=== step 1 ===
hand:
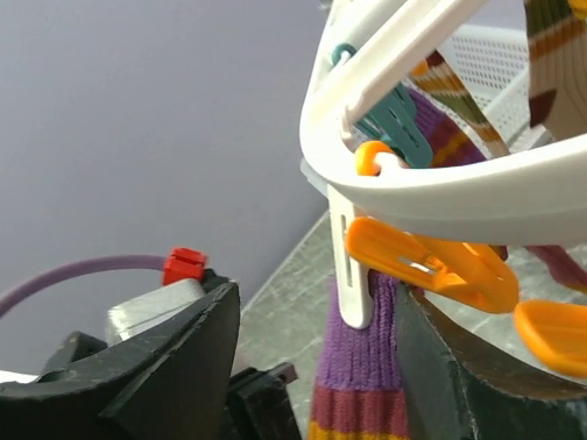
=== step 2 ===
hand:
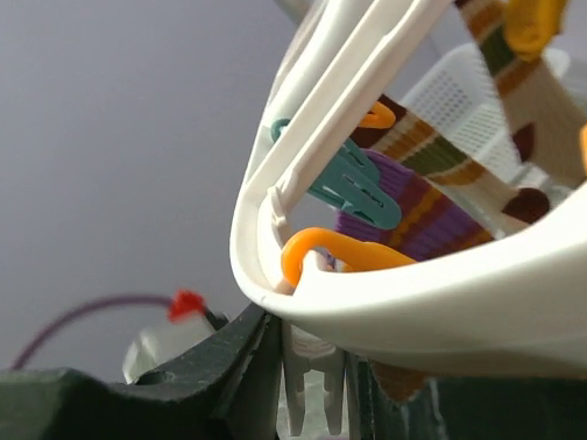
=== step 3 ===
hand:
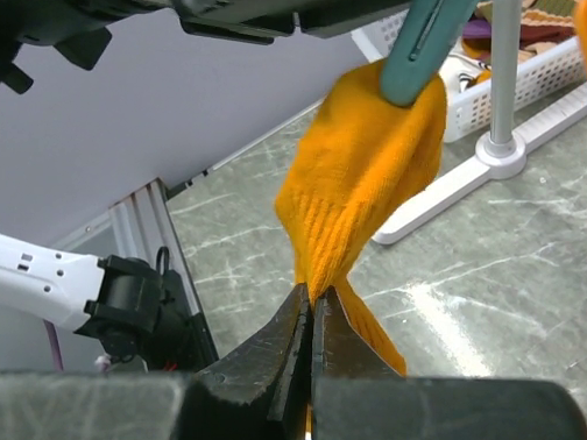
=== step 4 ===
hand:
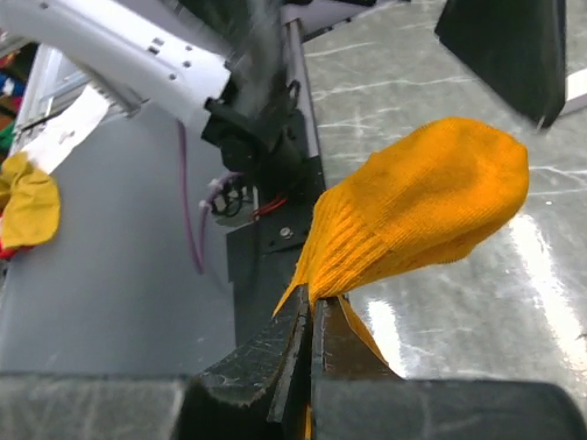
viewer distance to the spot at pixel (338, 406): 32mm.
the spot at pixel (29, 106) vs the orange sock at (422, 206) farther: The spot at pixel (29, 106).
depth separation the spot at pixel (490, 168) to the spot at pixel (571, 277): 228mm.
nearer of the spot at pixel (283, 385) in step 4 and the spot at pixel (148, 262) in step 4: The spot at pixel (283, 385) in step 4.
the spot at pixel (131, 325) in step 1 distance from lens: 192mm.
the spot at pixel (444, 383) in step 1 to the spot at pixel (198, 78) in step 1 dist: 703mm.
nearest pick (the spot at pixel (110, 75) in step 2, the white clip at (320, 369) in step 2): The white clip at (320, 369) in step 2.
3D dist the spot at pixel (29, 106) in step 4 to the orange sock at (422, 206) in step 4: 1025mm.
